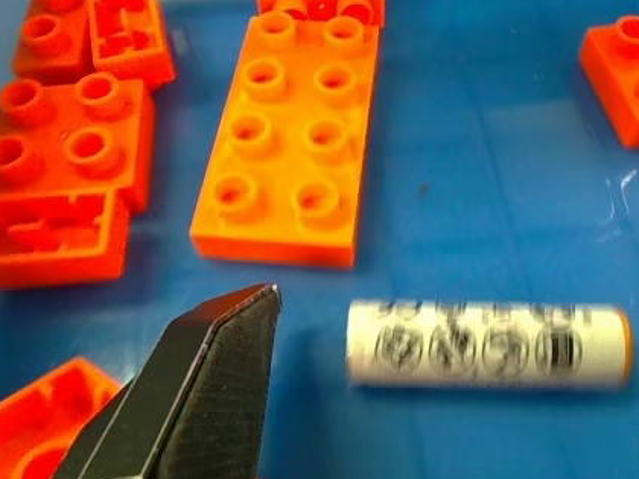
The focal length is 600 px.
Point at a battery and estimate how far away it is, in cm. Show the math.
Pixel: (402, 342)
Edges: (347, 343), (631, 347)
Apparent size = √((631 − 347)² + (347 − 343)²) = 284 px
True size ≈ 4.9 cm
Depth = focal length × true size / apparent size = 600 × 4.9 / 284 = 10.4 cm
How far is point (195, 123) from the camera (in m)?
0.143
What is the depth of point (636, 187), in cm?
13.7
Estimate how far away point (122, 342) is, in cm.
11.5
